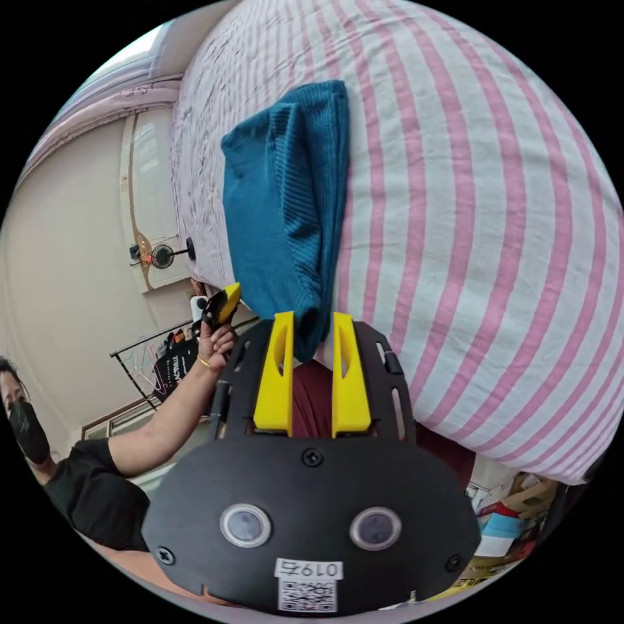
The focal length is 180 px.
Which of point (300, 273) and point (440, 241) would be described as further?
point (300, 273)

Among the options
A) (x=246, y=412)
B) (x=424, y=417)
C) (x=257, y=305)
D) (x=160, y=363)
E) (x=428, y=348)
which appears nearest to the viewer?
(x=246, y=412)

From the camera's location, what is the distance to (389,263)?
0.451ft

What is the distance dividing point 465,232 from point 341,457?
134mm

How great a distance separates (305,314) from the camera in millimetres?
173

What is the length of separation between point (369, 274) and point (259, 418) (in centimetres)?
14.0

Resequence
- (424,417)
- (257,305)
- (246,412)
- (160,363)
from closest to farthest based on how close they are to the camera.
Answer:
(246,412)
(424,417)
(257,305)
(160,363)

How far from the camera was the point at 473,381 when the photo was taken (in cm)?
10.4

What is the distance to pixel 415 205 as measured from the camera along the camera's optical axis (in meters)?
0.103

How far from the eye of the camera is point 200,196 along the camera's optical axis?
0.538 metres

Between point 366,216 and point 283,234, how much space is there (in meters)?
0.086

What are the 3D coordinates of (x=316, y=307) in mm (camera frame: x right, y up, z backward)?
(2, 9, -167)

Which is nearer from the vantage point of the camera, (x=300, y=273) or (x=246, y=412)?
(x=246, y=412)

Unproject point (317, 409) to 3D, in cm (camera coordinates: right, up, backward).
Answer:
(0.5, -16.7, -30.6)

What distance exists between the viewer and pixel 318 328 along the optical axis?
0.198 m

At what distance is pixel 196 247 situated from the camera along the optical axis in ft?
2.891

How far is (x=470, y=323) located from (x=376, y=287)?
82 millimetres

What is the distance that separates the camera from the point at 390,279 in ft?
0.463

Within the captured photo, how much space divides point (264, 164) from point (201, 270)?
3.138 feet

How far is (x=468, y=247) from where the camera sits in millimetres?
86

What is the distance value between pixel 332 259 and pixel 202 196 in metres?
0.687

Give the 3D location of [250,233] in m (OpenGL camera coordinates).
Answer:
(-0.092, 0.120, -0.236)

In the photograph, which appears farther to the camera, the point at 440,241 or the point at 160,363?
the point at 160,363
